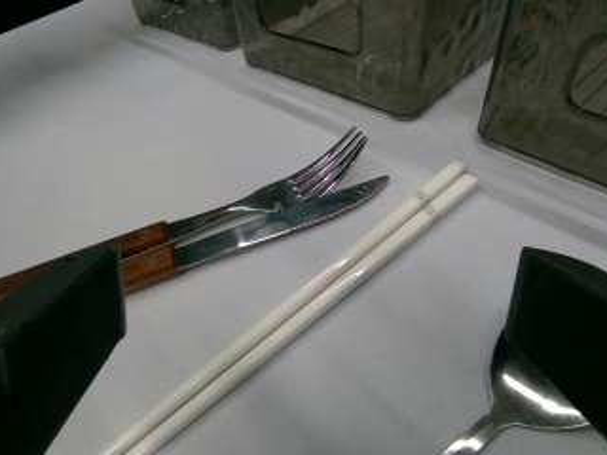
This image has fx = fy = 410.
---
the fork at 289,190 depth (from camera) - 20.5 cm
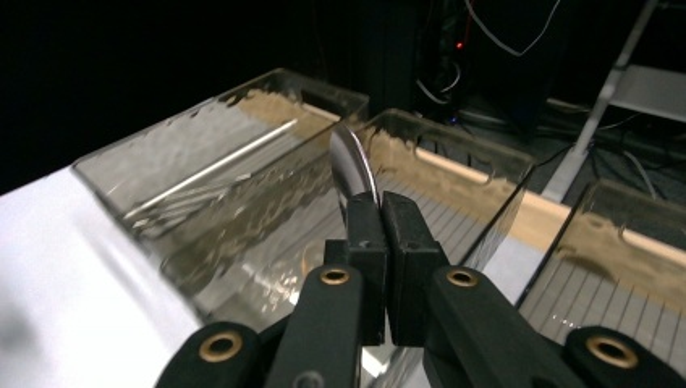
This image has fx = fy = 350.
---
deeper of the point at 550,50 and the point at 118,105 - The point at 550,50
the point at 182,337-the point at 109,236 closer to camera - The point at 182,337
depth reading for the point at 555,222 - 33.8 cm
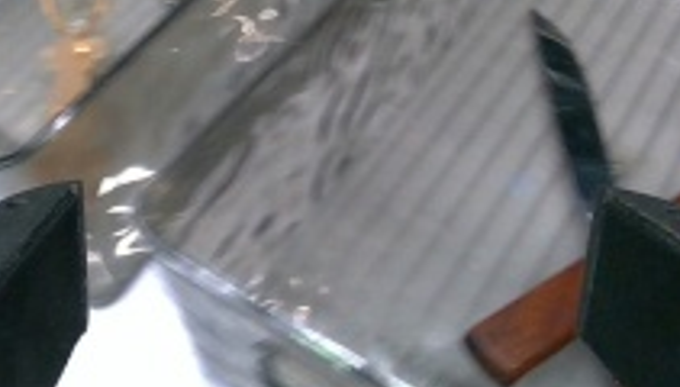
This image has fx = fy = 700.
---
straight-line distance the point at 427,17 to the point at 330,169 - 6.3 cm
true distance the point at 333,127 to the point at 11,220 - 14.4 cm
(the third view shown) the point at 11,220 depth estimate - 7.9 cm
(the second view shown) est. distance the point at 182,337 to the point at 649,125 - 193.8 cm
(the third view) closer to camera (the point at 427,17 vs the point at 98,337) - The point at 98,337
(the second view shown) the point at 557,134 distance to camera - 158.0 cm
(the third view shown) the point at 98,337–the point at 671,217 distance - 17.0 cm
